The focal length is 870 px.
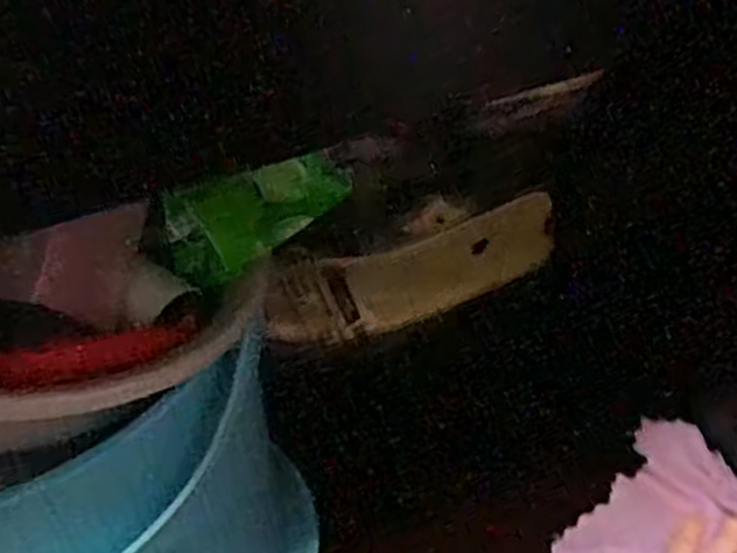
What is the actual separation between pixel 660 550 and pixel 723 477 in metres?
0.077

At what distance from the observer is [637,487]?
62.7 cm

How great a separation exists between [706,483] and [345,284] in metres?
0.314

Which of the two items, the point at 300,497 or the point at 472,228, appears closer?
the point at 300,497

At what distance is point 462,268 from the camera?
76.3cm

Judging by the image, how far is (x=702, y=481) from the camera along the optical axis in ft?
2.027

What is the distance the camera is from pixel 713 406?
2.126ft

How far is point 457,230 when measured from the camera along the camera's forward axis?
2.417ft

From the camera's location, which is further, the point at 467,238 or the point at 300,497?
the point at 467,238

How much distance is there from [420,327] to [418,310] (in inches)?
0.66

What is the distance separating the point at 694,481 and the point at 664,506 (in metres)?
0.031

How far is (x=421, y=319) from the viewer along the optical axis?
0.775 meters

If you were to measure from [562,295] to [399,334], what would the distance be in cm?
14.6

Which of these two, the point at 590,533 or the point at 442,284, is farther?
the point at 442,284

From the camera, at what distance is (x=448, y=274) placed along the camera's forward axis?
76.2 cm

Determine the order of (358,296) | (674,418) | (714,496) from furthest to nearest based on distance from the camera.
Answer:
1. (358,296)
2. (674,418)
3. (714,496)

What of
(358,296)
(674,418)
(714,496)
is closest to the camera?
(714,496)

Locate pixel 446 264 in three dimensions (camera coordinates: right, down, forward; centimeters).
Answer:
(6.7, -1.1, 75.4)

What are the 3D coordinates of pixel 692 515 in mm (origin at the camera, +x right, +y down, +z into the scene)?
(224, 165, 597)

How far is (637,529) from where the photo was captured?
1.971ft

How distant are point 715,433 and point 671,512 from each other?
0.080 meters

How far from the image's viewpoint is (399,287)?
2.456 feet

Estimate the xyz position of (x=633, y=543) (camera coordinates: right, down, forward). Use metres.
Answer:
(0.182, 0.183, 0.592)
